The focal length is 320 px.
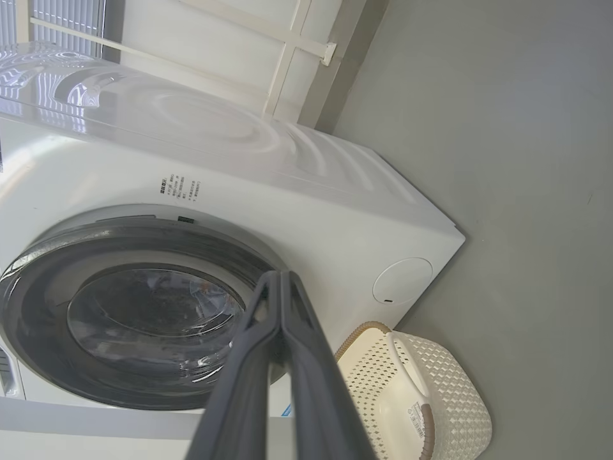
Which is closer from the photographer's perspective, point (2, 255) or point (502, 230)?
point (2, 255)

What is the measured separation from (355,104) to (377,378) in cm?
76.6

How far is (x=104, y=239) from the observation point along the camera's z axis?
1.046 ft

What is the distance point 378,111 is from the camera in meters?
0.849

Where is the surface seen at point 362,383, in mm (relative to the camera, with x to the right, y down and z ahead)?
(107, 300, 623)

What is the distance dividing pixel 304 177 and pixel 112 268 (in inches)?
10.91

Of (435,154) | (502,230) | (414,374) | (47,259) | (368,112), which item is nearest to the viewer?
(47,259)

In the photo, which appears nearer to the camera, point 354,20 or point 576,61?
point 576,61

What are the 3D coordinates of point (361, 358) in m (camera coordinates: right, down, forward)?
(0.101, 0.240, 0.600)

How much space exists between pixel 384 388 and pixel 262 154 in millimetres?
505

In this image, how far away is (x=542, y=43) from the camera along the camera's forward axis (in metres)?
0.479

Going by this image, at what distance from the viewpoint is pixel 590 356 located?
364 millimetres

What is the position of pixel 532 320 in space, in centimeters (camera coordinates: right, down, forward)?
(28.7, 11.5, 42.7)

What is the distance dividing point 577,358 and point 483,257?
172mm

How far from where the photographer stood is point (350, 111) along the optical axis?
1.009m

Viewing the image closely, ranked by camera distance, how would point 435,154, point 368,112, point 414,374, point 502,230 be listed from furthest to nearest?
point 368,112
point 435,154
point 502,230
point 414,374

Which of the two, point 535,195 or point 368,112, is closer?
point 535,195

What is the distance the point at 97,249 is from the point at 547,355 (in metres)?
0.549

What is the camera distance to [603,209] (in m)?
0.380

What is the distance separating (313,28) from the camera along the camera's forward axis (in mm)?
990

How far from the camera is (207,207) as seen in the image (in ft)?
1.252

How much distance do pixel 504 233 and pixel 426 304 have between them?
18.2cm

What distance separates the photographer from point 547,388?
396 millimetres
